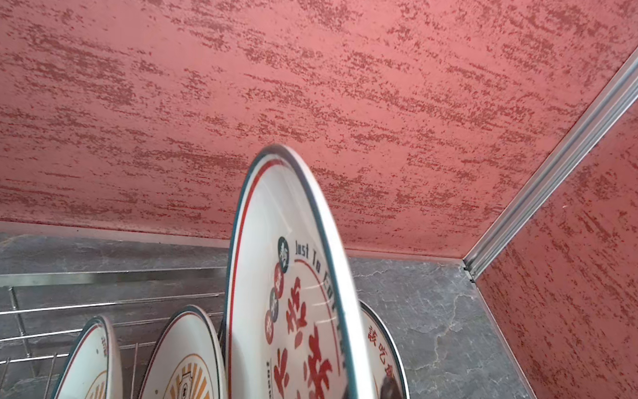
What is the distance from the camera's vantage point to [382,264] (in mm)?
559

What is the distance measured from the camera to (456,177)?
20.18 inches

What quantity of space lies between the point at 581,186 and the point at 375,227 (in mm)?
352

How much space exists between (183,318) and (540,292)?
1.865 ft

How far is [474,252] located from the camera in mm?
659

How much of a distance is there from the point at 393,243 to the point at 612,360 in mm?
371

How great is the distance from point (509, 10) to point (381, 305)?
0.405 meters

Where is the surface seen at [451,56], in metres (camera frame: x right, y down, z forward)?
(0.162, -0.162, 0.380)

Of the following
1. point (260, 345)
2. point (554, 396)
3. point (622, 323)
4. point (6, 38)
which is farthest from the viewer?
point (554, 396)

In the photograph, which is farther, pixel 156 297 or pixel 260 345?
pixel 156 297

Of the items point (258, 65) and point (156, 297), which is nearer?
point (258, 65)

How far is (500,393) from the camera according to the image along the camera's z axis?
0.437 meters

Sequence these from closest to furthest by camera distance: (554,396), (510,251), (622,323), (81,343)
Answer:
(81,343), (622,323), (554,396), (510,251)

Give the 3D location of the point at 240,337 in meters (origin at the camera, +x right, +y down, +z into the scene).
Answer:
(-0.051, 0.086, 0.222)

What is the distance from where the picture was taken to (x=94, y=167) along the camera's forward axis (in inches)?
16.57

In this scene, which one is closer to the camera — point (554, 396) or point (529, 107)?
point (529, 107)

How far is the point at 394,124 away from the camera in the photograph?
43.0 cm

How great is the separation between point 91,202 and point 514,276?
0.690m

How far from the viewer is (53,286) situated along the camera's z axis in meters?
0.396

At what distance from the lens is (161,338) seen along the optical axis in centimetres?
30.6

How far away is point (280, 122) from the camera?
0.409 metres

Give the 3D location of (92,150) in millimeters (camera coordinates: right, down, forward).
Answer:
(-248, -49, 407)

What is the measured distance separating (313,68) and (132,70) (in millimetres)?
176
